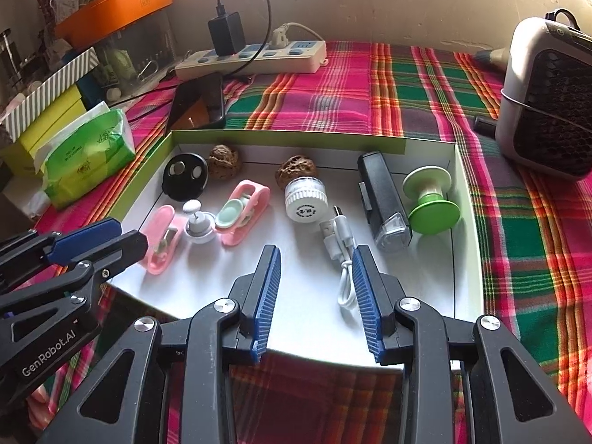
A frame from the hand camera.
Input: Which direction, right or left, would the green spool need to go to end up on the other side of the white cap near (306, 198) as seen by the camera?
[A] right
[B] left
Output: B
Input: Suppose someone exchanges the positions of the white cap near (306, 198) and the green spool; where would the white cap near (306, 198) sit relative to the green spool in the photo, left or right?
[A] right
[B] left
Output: A
